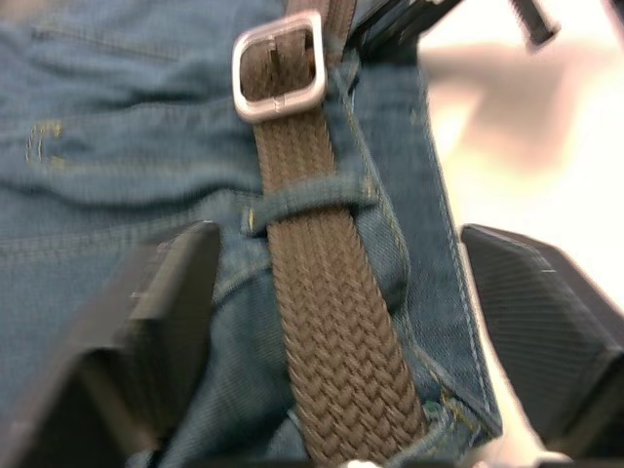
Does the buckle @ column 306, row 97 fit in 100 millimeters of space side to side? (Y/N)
Y

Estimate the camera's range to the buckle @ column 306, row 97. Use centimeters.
17.7 centimeters

